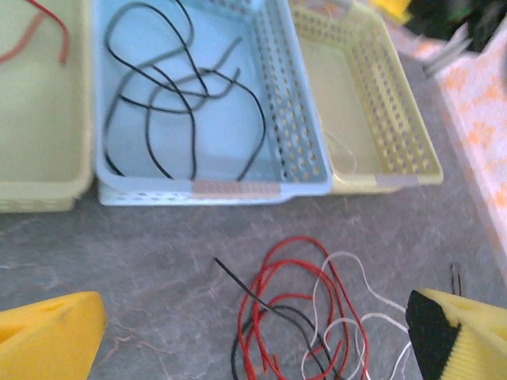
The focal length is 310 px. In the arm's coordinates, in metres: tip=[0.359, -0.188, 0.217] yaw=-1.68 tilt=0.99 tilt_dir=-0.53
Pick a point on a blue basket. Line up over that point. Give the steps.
Blue basket: pixel (238, 189)
Going straight down, the gripper lands at: (126, 321)
Error right in the image ≈ 0.055 m
Error up in the image ≈ 0.096 m
Image right, in the arm's axes = (cos(yaw), sin(yaw)) = (cos(-1.68), sin(-1.68)) = (-0.109, -0.994)
Image up, in the arm's axes = (-sin(yaw), cos(yaw)) = (0.994, -0.109)
Move = error right * image right + error up * image up = 0.055 * (-0.109, -0.994) + 0.096 * (0.994, -0.109) = (0.089, -0.065) m
Target = tip + move = (0.359, -0.188) + (0.089, -0.065) = (0.448, -0.253) m
Length of the move = sqrt(0.089^2 + (-0.065)^2) = 0.110 m
Lined up already (within 0.02 m)? 0.110 >= 0.02, so no
